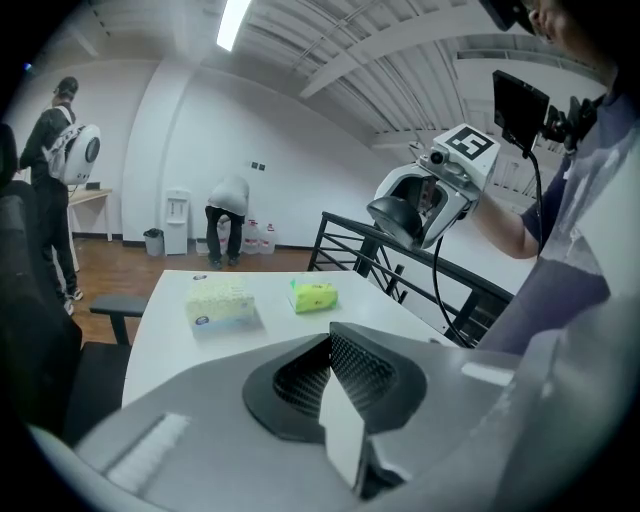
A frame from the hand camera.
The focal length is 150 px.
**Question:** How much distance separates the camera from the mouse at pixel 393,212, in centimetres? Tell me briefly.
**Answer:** From where the picture was taken, the mouse at pixel 393,212 is about 13.6 centimetres away.

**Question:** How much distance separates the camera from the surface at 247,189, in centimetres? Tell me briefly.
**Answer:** From where the picture was taken, the surface at 247,189 is about 170.4 centimetres away.

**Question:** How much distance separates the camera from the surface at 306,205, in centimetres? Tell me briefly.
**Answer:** From where the picture was taken, the surface at 306,205 is about 262.3 centimetres away.

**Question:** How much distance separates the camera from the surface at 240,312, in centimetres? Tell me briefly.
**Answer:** From where the picture was taken, the surface at 240,312 is about 27.9 centimetres away.

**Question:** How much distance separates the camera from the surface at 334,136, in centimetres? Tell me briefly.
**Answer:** From where the picture was taken, the surface at 334,136 is about 241.1 centimetres away.

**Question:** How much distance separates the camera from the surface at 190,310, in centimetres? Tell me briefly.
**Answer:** From where the picture was taken, the surface at 190,310 is about 21.1 centimetres away.

